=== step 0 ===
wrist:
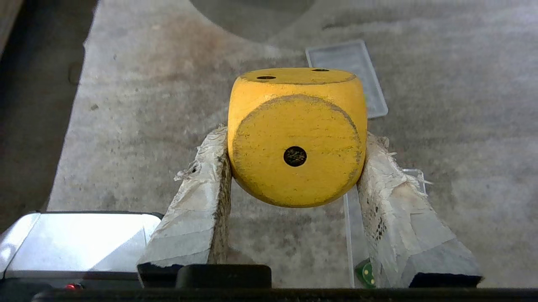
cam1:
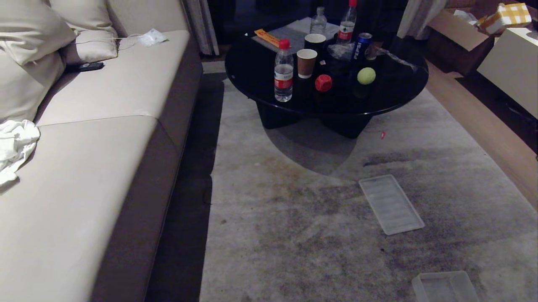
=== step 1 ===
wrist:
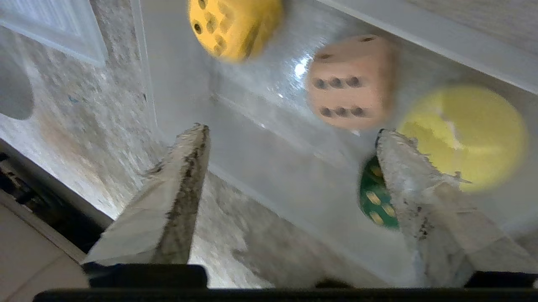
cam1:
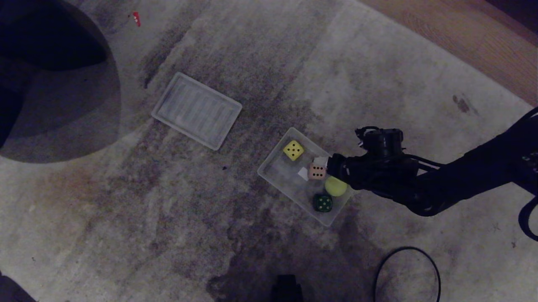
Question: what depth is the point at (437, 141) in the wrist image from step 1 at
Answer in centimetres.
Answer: 16.8cm or so.

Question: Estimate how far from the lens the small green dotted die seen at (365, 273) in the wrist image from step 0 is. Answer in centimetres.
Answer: Roughly 57.2cm from the viewpoint.

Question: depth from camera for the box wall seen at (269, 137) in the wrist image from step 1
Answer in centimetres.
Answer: Depth: 31.2cm.

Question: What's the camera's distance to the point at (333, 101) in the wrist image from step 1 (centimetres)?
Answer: That's 19.0cm.

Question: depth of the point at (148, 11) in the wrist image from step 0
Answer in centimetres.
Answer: 97.1cm.

